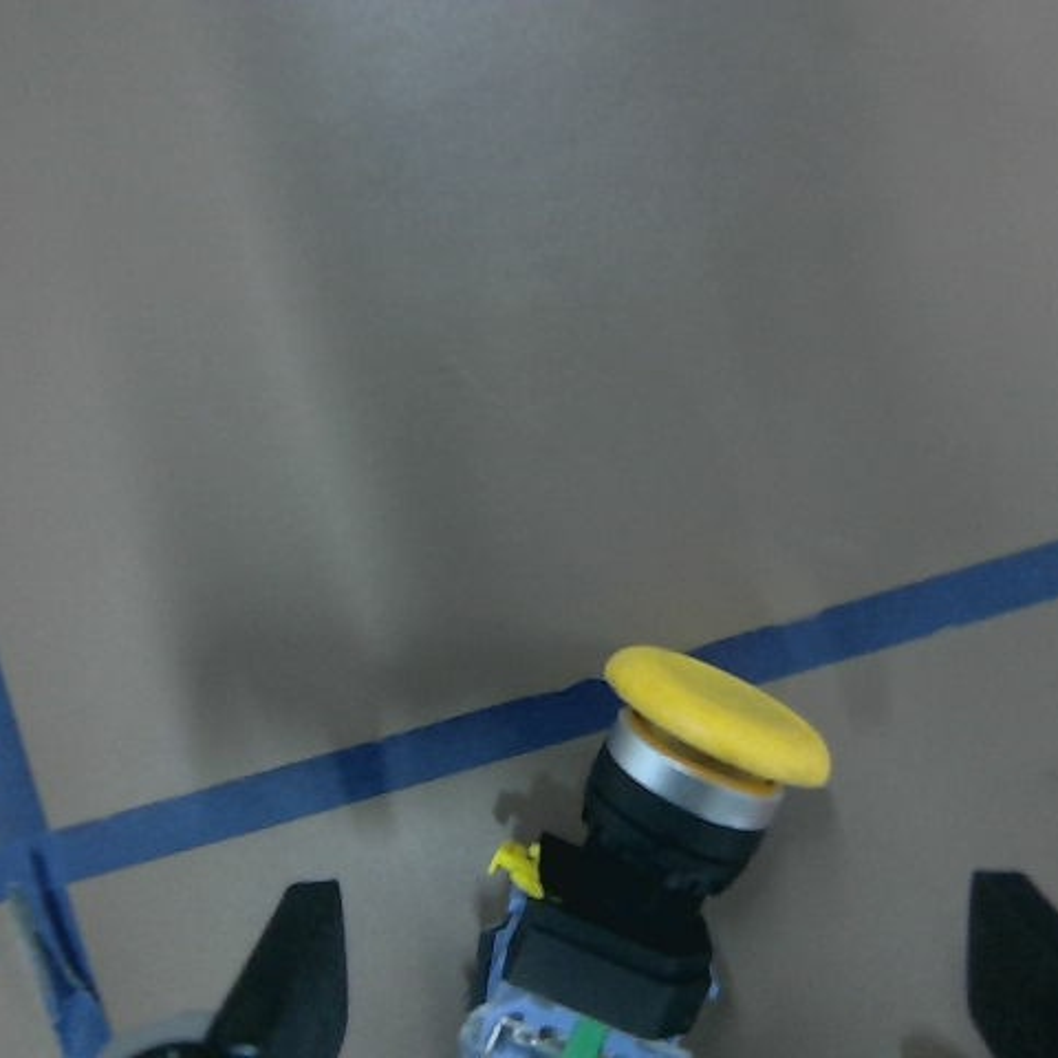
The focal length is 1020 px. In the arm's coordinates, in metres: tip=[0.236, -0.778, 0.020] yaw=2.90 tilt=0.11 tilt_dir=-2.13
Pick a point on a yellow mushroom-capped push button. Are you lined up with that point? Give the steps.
Yellow mushroom-capped push button: pixel (691, 699)
Going straight down, the gripper lands at: (647, 899)
Offset right in the picture: about 0.006 m
Offset up in the picture: about 0.032 m
Picture right, in the arm's axes = (cos(yaw), sin(yaw)) = (cos(2.90), sin(2.90)) = (-0.971, 0.239)
Picture up, in the arm's axes = (-sin(yaw), cos(yaw)) = (-0.239, -0.971)
Move = offset right * picture right + offset up * picture up = 0.006 * (-0.971, 0.239) + 0.032 * (-0.239, -0.971) = (-0.013, -0.030) m
Target = tip + move = (0.236, -0.778) + (-0.013, -0.030) = (0.223, -0.808) m
Length of the move = sqrt((-0.013)^2 + (-0.030)^2) = 0.033 m
Lined up (within 0.02 m)? 0.033 >= 0.02, so no
